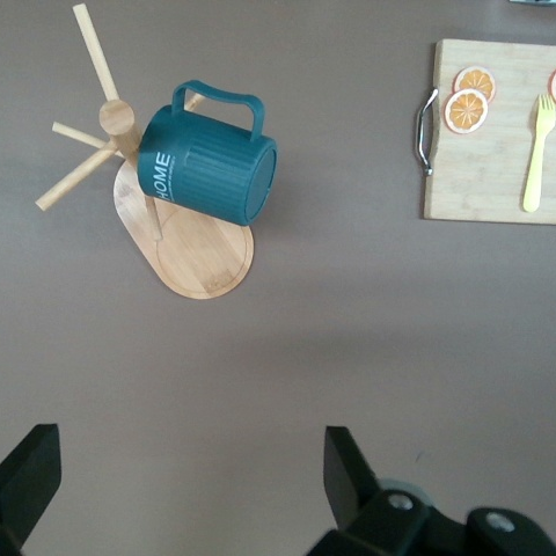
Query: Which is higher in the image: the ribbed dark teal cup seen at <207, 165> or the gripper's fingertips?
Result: the ribbed dark teal cup seen at <207, 165>
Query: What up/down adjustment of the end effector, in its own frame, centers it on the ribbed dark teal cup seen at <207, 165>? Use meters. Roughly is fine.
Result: up: 0.14 m
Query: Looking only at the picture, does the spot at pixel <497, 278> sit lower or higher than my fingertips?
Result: higher
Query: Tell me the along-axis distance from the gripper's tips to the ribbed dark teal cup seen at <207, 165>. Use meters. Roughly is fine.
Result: approximately 0.20 m
